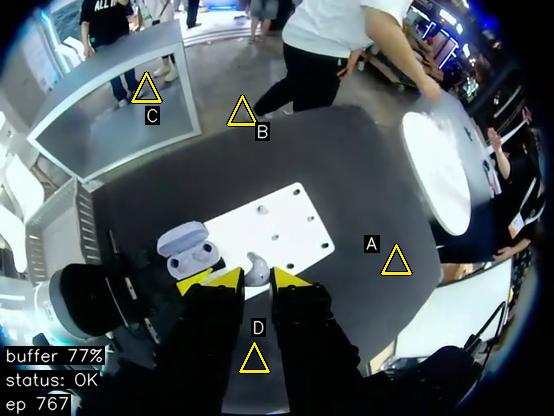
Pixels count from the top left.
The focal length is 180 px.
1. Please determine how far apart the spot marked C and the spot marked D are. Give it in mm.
Roughly 2301 mm in a straight line.
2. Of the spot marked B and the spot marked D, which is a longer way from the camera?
The spot marked B, by depth.
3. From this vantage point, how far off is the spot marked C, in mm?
1369 mm or so.
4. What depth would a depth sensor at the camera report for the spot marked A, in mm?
Its depth is about 346 mm.
